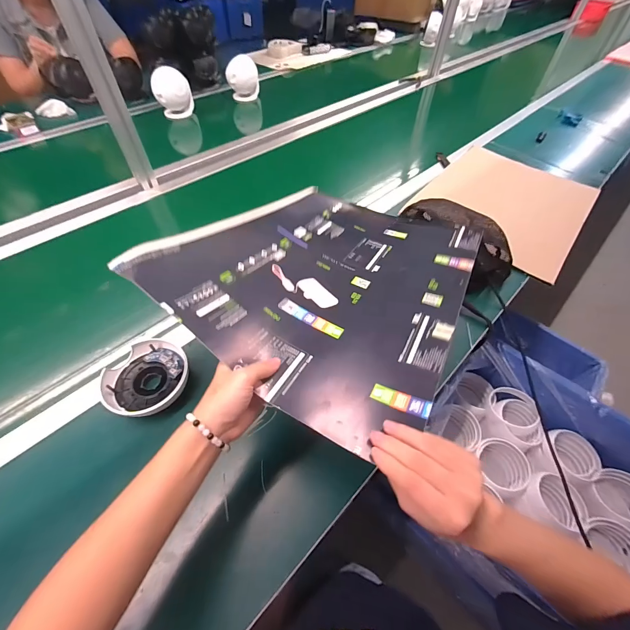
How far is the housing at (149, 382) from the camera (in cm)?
44.5
